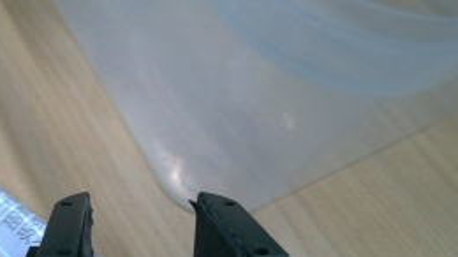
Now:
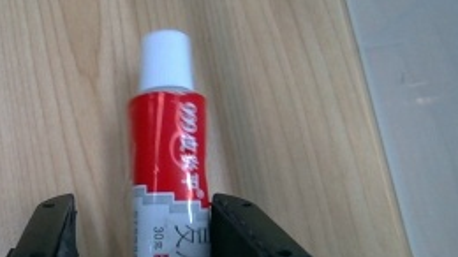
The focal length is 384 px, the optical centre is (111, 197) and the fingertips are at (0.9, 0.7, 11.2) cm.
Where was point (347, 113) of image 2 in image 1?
[99, 112]
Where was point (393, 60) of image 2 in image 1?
[120, 76]
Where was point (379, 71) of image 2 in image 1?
[113, 83]
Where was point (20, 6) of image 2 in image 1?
out of view
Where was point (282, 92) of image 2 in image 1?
[52, 109]
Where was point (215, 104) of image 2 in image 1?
[6, 126]
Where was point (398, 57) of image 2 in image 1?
[124, 73]
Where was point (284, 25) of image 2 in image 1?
[45, 71]
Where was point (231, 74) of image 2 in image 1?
[15, 107]
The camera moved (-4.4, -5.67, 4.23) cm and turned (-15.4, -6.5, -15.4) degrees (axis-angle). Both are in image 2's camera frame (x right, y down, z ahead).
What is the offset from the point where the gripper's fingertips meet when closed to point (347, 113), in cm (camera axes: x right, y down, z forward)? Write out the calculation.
In image 1: (99, 112)
Lens distortion: small
With the camera's turn undone = (99, 112) rotated by (15.4, 6.5, 15.4) degrees = (184, 0)
Shift in x = 184 - 347 = -163 px
Pixels from centre = 184 - 111 = 73 px
Depth = (focal length * move right - pixels from centre * move ahead) / shift = (384 * (-4.4) - 73 * 4.23) / (-163) = (-1689.6 - 308.79) / (-163) = -1998.39 / (-163) = 12.3 cm
Right of the camera = (x - centre x) * depth / focal length = (347 - 111) * 12.3 / 384 = 7.6 cm
Down from the camera = (y - centre y) * depth / focal length = (113 - 197) * 12.3 / 384 = -2.7 cm
Offset = (right, down, depth) - fingertips = (7.6, -2.7, 12.3) - (0.9, 0.7, 11.2) = (6.7, -3.4, 1.1) cm
Would closing now pinch that exact spot? no
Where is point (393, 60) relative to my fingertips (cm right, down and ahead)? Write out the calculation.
In image 1: (120, 76)
Lens distortion: small
With the camera's turn undone = (120, 76) rotated by (15.4, 6.5, 15.4) degrees = (220, -38)
Shift in x = 220 - 393 = -173 px
Pixels from centre = 220 - 111 = 109 px
Depth = (focal length * move right - pixels from centre * move ahead) / shift = (384 * (-4.4) - 109 * 4.23) / (-173) = (-1689.6 - 461.07) / (-173) = -2150.67 / (-173) = 12.4 cm
Right of the camera = (x - centre x) * depth / focal length = (393 - 111) * 12.4 / 384 = 9.1 cm
Down from the camera = (y - centre y) * depth / focal length = (60 - 197) * 12.4 / 384 = -4.4 cm
Offset = (right, down, depth) - fingertips = (9.1, -4.4, 12.4) - (0.9, 0.7, 11.2) = (8.2, -5.1, 1.2) cm
Would closing now pinch that exact spot? no
